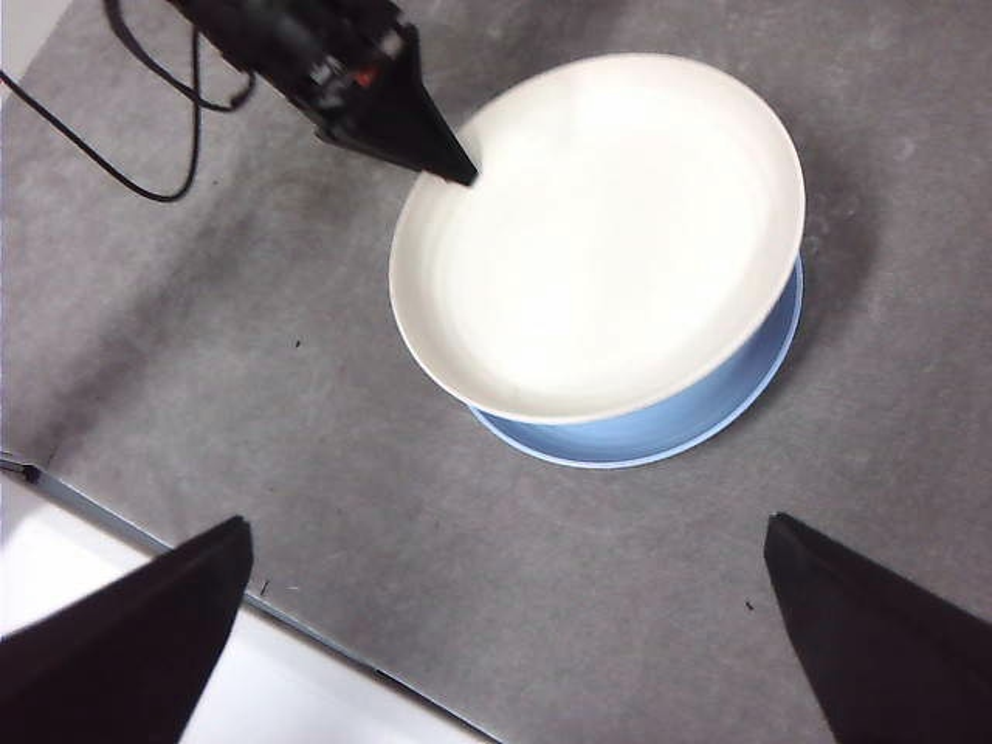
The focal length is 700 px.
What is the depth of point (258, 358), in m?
0.48
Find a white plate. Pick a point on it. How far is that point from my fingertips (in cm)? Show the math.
Where the fingertips would meet: at (514, 538), depth ≈ 12.3 cm
White plate: at (605, 233), depth ≈ 37.0 cm
Ahead = object depth − fingertip depth = 37.0 − 12.3 = 24.7 cm
Right of the fingertips ≈ 5.0 cm
Down from the fingertips ≈ -10.2 cm
Distance = √(ahead² + right² + down²) = √(24.7² + 5.0² + (-10.2)²) = 27.2 cm
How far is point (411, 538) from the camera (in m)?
0.40
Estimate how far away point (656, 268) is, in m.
0.35
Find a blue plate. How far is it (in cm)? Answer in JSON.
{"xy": [620, 442], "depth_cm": 36.6}
